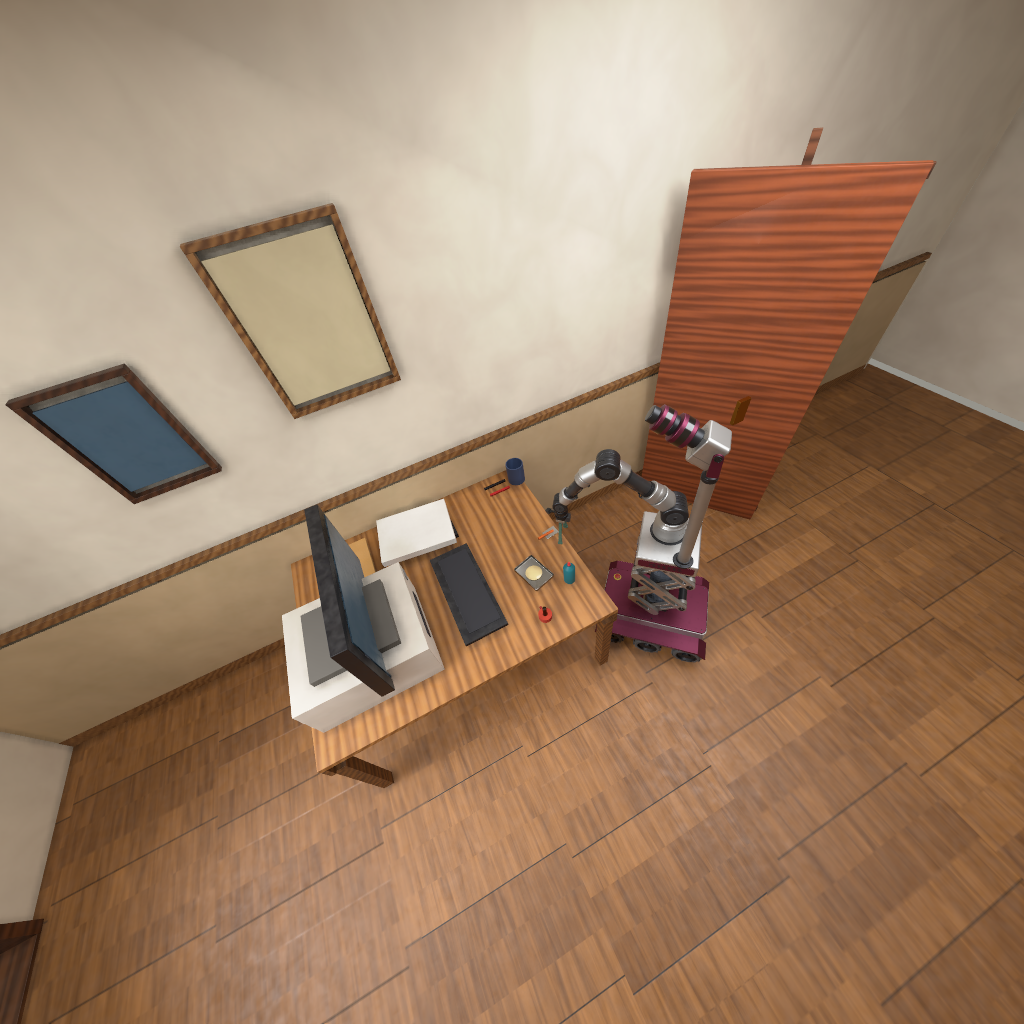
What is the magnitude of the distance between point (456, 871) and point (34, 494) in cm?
251.6

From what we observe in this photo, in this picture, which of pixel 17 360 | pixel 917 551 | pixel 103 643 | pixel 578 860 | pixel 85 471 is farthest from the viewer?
pixel 917 551

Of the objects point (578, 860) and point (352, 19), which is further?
point (578, 860)

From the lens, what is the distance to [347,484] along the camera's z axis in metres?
2.268

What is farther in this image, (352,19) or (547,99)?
(547,99)

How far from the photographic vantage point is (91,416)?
1528 millimetres

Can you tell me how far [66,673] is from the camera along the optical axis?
2243 millimetres

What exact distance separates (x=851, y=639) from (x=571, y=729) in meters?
1.780

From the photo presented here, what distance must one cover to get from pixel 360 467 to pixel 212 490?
68.7cm

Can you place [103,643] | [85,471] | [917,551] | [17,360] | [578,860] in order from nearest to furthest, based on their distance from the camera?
[17,360], [85,471], [578,860], [103,643], [917,551]

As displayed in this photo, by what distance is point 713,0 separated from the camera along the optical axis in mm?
1548

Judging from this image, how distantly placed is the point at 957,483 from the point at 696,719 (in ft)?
9.196

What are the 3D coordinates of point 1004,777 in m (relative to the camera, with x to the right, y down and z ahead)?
(2.384, 1.285, 1.953)

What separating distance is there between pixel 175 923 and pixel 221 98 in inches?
136.48

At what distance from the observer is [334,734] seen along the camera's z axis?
177.6 centimetres

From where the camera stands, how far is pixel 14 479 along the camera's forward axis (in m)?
1.581

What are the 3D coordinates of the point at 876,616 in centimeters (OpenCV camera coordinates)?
(226.3, 64.9, 250.5)

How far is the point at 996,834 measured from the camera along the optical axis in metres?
1.834

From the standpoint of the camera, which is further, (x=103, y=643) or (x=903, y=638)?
(x=903, y=638)

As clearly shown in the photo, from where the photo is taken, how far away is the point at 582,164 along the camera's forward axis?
5.651 ft

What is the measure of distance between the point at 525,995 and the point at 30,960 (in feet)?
7.982

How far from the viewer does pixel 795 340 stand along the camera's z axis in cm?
208.5

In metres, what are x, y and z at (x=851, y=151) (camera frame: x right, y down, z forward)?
(1.911, -2.030, 2.272)
